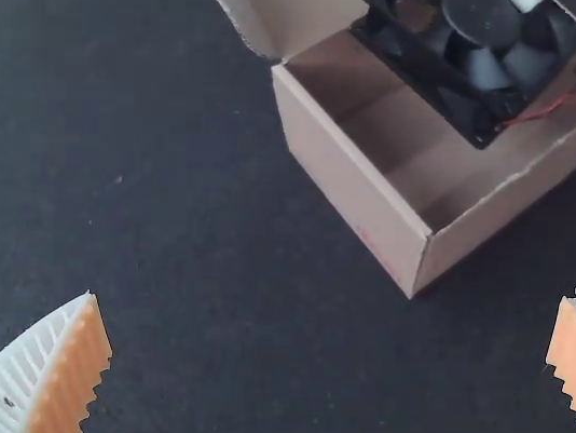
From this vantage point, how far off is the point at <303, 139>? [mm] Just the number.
341
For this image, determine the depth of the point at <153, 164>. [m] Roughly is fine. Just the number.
0.39
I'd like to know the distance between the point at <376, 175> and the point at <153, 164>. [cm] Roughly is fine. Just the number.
18
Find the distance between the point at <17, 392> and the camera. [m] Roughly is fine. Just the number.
0.09
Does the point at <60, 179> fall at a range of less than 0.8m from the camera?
Yes
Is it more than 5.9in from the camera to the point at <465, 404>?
Yes
